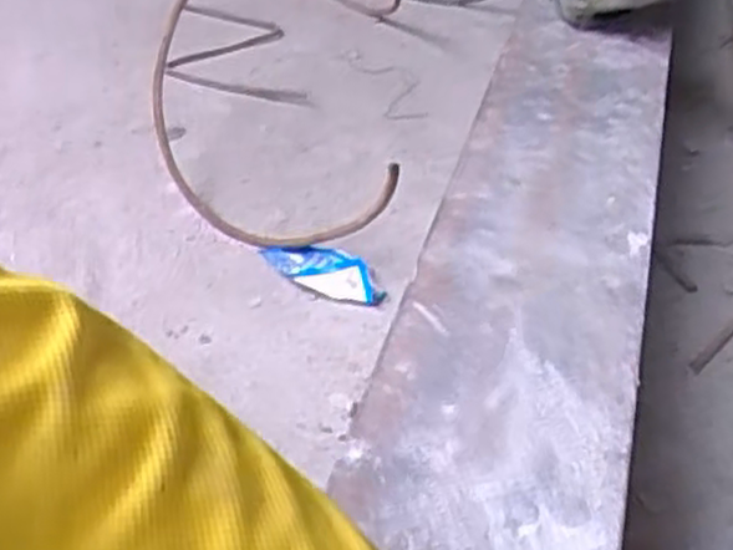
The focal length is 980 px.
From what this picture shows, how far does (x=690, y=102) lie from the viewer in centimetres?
111.6

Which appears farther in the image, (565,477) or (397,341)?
(397,341)

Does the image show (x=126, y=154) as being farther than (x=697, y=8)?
No

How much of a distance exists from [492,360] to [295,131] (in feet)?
1.794

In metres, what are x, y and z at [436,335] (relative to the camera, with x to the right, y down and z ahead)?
(0.035, 0.030, 0.492)

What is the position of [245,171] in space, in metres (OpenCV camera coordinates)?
(-0.112, -0.097, 0.902)

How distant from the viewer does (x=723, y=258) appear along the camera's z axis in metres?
0.792

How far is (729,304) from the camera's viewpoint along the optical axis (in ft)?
2.456

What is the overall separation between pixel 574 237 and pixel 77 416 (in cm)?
39.7

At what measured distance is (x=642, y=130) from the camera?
0.674 metres

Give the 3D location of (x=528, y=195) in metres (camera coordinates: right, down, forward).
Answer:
(0.099, -0.049, 0.604)

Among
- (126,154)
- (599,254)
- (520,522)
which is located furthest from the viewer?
(126,154)

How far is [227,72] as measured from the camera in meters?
1.122

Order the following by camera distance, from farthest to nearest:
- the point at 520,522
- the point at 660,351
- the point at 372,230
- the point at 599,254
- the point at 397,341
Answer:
the point at 372,230
the point at 660,351
the point at 599,254
the point at 397,341
the point at 520,522

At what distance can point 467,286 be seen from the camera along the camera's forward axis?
1.738ft

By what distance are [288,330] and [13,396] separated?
1.694ft

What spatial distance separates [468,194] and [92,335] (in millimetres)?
403

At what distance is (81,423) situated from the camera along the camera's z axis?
0.219 meters

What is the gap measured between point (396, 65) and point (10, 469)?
3.160 feet

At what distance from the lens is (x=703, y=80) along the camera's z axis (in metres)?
1.151

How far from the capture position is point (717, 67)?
3.713ft

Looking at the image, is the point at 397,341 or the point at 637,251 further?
the point at 637,251

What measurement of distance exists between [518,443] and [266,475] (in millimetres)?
216
